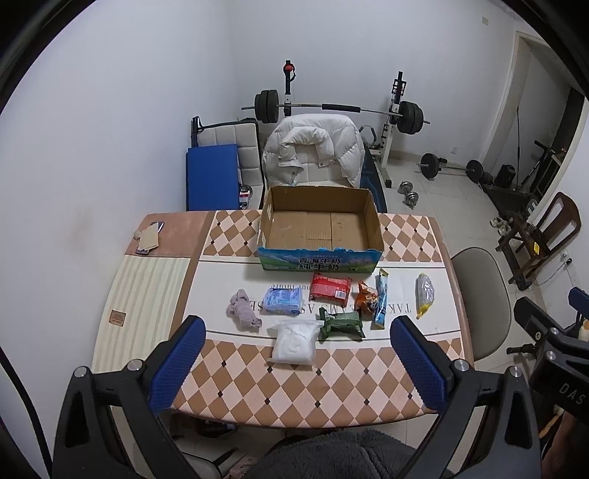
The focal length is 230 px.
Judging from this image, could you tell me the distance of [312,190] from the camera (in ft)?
2.340

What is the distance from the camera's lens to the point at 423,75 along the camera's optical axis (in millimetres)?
1456

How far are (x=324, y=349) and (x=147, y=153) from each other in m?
0.991

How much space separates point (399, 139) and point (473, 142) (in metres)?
1.062

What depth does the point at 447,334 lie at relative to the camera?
0.518m

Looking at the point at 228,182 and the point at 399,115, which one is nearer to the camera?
the point at 228,182

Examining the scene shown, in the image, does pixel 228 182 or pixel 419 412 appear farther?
pixel 228 182

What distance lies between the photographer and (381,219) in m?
0.773

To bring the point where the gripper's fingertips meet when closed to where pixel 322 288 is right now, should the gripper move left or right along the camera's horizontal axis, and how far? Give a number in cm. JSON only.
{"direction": "right", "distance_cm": 7.0}

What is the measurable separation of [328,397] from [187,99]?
145.6 centimetres

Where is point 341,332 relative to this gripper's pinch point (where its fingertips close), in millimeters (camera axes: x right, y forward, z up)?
(116, 415, -175)

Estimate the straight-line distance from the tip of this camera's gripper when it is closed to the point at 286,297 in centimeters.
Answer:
45.0

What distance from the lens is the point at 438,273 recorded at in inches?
25.12

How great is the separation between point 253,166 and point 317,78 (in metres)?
1.256

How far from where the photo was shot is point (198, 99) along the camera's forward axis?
3.478 feet

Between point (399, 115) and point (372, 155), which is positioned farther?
point (372, 155)

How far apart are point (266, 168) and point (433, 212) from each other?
5.129 feet

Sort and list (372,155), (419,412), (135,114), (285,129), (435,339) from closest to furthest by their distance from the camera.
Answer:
(419,412), (435,339), (135,114), (285,129), (372,155)

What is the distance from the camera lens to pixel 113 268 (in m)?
0.625

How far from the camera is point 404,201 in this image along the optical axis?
186.6cm

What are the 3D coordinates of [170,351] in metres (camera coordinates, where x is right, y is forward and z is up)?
(-0.055, 0.081, -0.044)

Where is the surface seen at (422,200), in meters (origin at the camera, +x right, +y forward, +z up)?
(1.214, 1.901, 0.481)

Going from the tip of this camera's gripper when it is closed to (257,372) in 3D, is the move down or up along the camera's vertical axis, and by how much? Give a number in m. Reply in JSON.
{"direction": "down", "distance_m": 0.263}

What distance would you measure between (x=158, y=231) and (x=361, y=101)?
6.937ft

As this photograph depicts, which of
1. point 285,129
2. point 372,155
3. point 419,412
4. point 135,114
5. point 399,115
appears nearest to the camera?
point 419,412

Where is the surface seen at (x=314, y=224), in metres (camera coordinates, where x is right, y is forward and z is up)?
(0.060, 0.749, 0.084)

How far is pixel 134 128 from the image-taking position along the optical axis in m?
0.620
